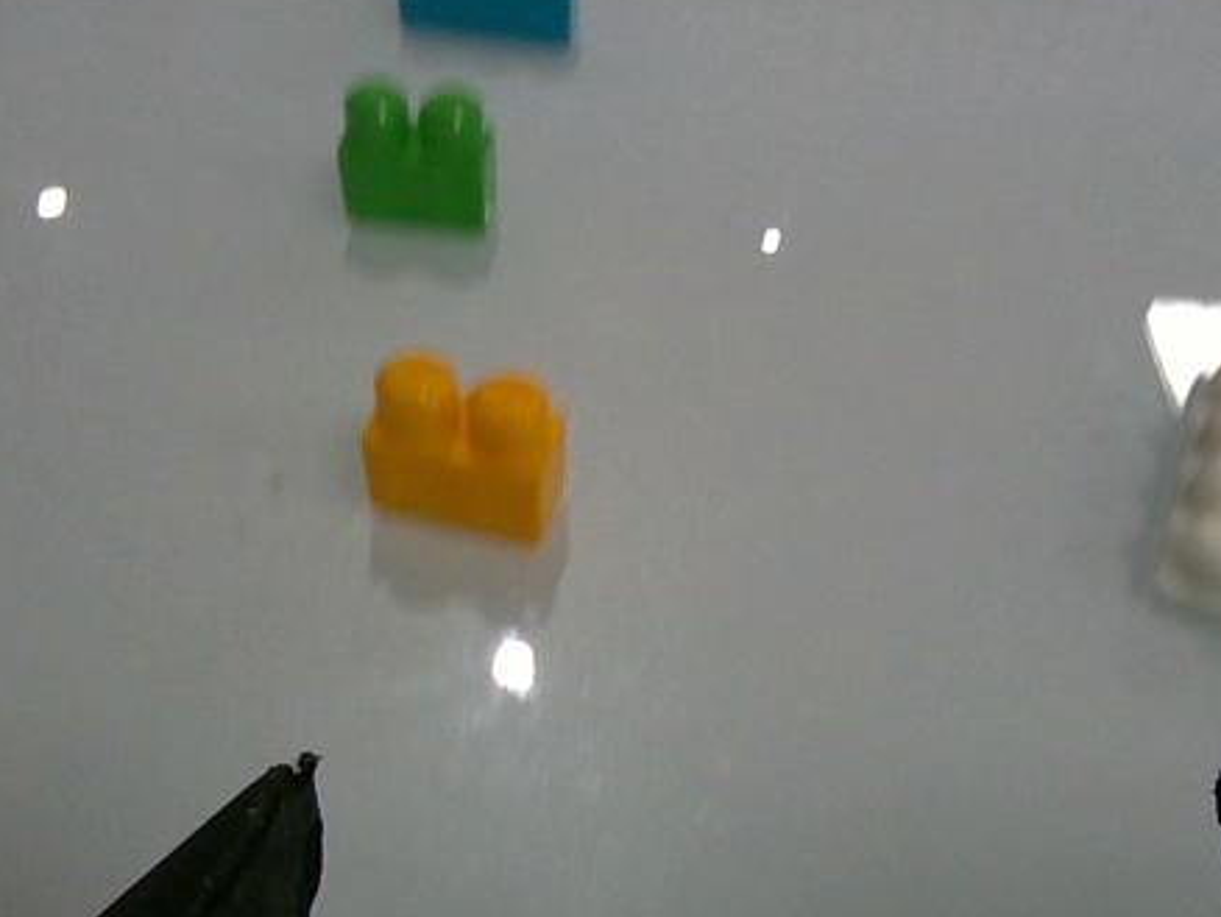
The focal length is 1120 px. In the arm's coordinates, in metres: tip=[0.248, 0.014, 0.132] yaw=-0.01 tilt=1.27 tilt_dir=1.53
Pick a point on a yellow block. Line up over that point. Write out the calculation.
Yellow block: pixel (469, 444)
Where the gripper would land: below the picture
Gap right in the picture ≈ -0.046 m
Gap up in the picture ≈ 0.216 m
Picture right, in the arm's axes = (cos(yaw), sin(yaw)) = (cos(-0.01), sin(-0.01)) = (1.000, -0.010)
Picture up, in the arm's axes = (-sin(yaw), cos(yaw)) = (0.010, 1.000)
Move = gap right × picture right + gap up × picture up = -0.046 × (1.000, -0.010) + 0.216 × (0.010, 1.000) = (-0.044, 0.216) m
Target = tip + move = (0.248, 0.014) + (-0.044, 0.216) = (0.204, 0.230) m
Length of the move = √((-0.044)² + 0.216²) = 0.220 m
Lined up before the move (within 0.02 m)? 0.220 ≥ 0.02, so no
